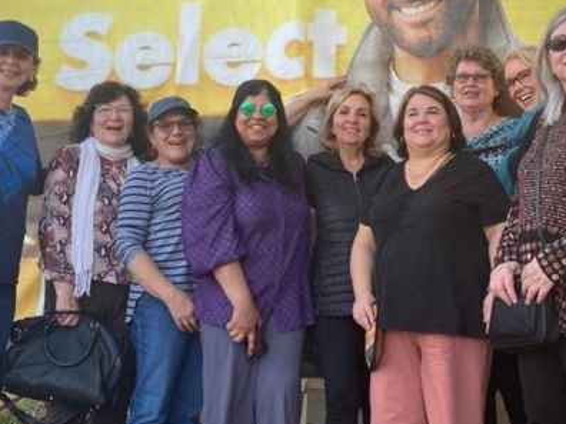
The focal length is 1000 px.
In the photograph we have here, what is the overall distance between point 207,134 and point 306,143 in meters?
0.47

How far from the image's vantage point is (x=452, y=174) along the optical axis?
11.8ft

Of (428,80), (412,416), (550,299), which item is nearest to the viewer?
(550,299)

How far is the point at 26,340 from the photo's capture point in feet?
13.5

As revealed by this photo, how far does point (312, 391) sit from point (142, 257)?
4.65 feet

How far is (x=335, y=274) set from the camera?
12.9ft

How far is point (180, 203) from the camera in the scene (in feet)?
13.4

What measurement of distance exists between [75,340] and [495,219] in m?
1.73

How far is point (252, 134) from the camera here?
13.1ft

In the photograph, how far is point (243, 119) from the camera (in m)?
4.00

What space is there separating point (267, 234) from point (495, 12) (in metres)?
1.56

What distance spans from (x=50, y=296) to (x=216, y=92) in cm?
121

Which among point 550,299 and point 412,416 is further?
point 412,416

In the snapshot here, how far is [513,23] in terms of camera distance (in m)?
4.47

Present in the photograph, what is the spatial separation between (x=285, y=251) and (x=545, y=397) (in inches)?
49.3

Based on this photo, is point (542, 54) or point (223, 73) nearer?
point (542, 54)

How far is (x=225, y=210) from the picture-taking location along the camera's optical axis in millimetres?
3866

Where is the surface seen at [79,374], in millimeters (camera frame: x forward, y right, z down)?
(3969, -785, 630)

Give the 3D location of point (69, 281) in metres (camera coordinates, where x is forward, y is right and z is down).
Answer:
(4.18, -0.87, 0.28)

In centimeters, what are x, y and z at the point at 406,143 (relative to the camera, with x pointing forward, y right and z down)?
(381, 48, -26)

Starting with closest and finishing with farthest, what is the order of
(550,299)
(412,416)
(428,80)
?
(550,299), (412,416), (428,80)

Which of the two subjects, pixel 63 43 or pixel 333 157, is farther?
pixel 63 43

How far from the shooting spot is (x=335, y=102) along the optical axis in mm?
4121
